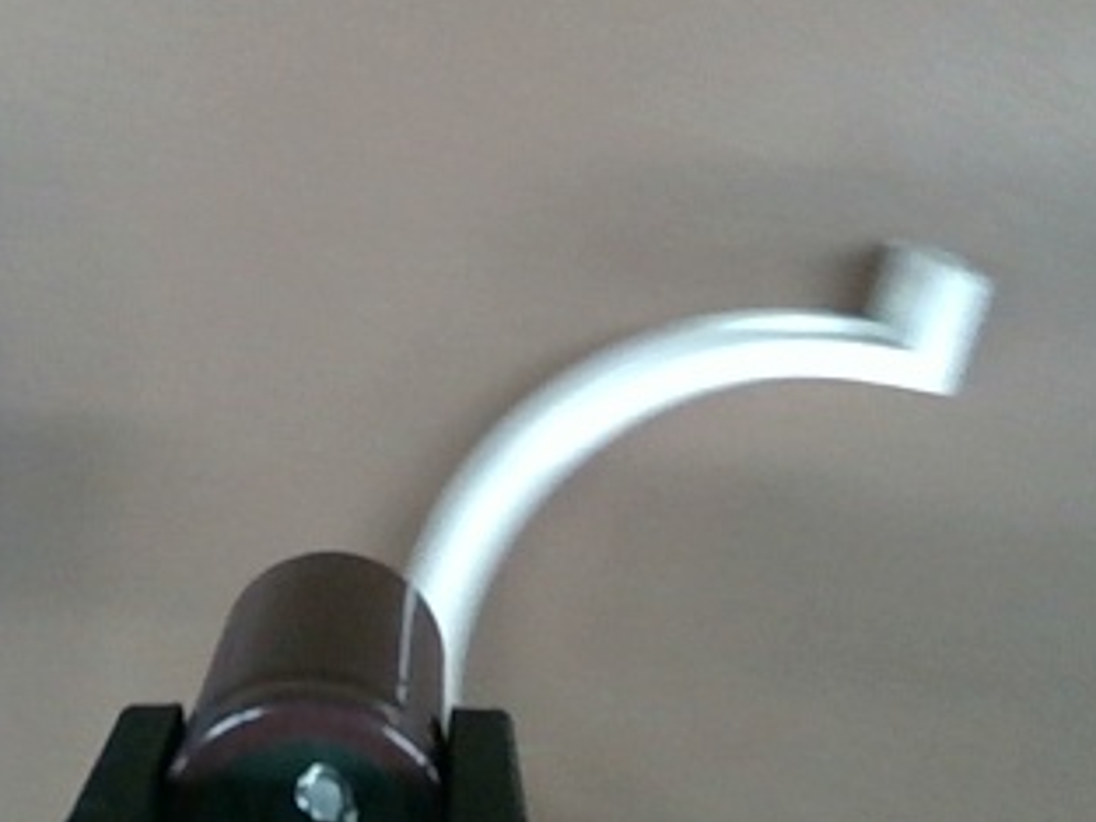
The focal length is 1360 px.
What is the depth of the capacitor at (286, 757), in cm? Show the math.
Physical size ≈ 2.7 cm
Opposite edges: (176, 757), (442, 757)
Size in pixels = 442 - 176 = 266 px
Depth = focal length * physical size / size in pixels = 1360 * 2.7 / 266 = 13.8 cm
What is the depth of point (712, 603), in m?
0.30
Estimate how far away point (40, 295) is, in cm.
28.9
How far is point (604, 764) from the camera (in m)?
0.30
